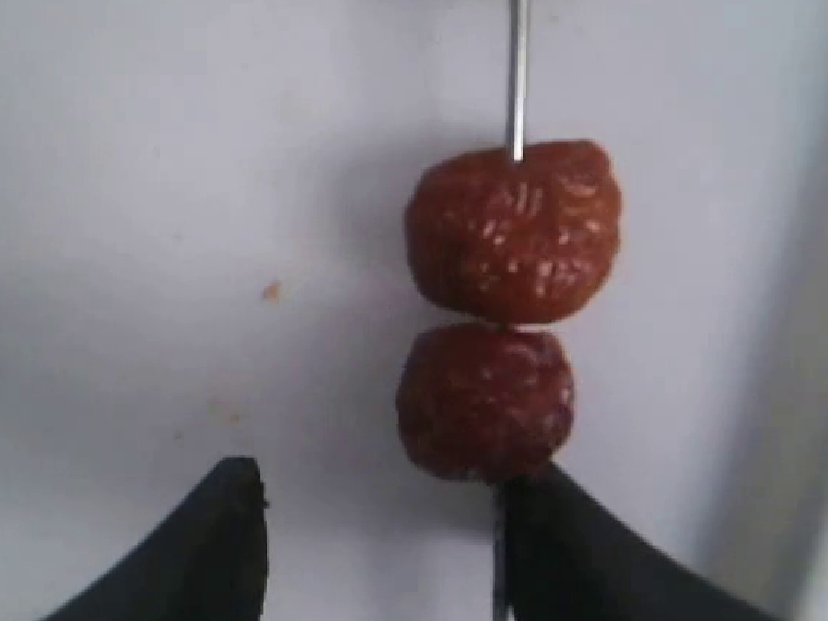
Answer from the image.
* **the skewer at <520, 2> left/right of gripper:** right
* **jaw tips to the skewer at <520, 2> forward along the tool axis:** 15 millimeters
